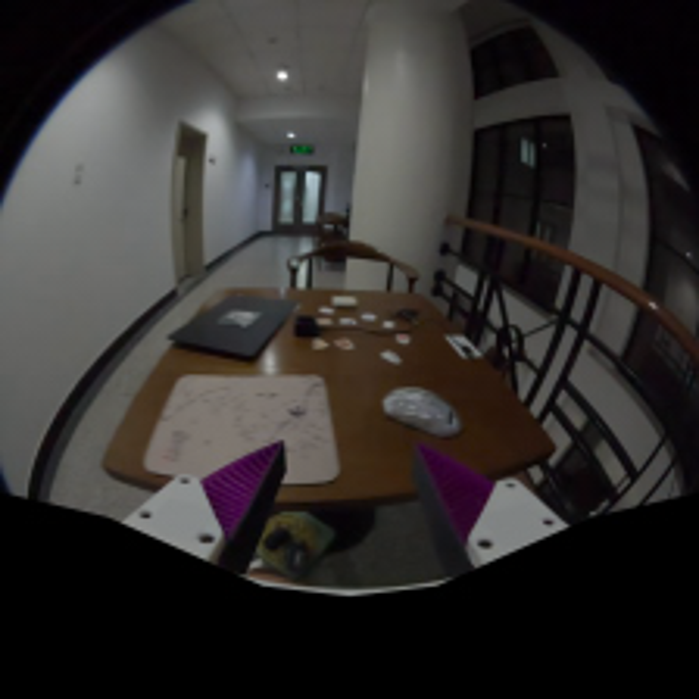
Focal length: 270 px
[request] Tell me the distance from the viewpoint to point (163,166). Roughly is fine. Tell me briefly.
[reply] Seen from the camera, point (163,166) lies at a depth of 6 ft.
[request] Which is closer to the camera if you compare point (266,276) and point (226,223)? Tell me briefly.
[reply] Out of point (266,276) and point (226,223), closest to the camera is point (266,276).
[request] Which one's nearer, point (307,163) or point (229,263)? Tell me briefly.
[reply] Comparing how far point (307,163) and point (229,263) are from the camera, the nearer is point (229,263).
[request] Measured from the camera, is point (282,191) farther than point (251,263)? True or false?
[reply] true
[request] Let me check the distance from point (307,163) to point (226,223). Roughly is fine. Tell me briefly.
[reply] Point (307,163) and point (226,223) are 11 ft apart.
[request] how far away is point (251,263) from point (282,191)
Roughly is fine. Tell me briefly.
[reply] Point (282,191) and point (251,263) sit about 11 ft from each other.
